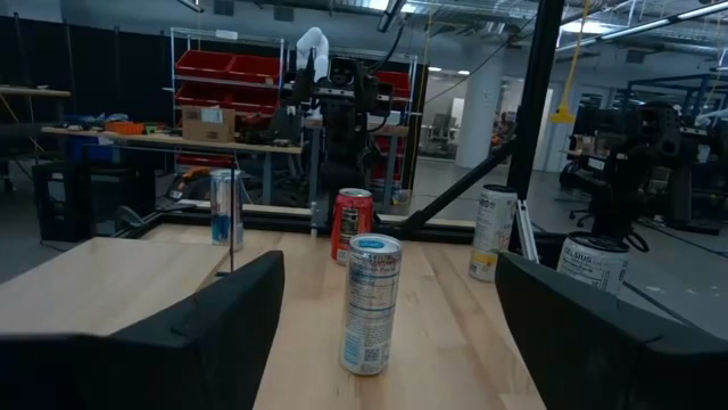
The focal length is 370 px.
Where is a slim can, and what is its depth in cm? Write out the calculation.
Position in the image: (221, 211)
Opposite edges: (211, 210), (241, 210)
Apparent span = 241 - 211 = 30 px
Physical span ≈ 4.9 cm
Distance from the camera = focal length × physical span / apparent span = 370 × 4.9 / 30 = 60.4 cm
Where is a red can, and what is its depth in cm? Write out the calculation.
Position in the image: (355, 201)
Opposite edges: (333, 224), (371, 228)
Apparent span = √((371 - 333)² + (228 - 224)²) = 38 px
Physical span ≈ 6.4 cm
Distance from the camera = focal length × physical span / apparent span = 370 × 6.4 / 38 = 62.3 cm
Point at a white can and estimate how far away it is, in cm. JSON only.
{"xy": [593, 261], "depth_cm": 35.1}
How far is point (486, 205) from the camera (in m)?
0.59
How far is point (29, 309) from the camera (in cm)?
34.6
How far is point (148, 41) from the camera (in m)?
3.84
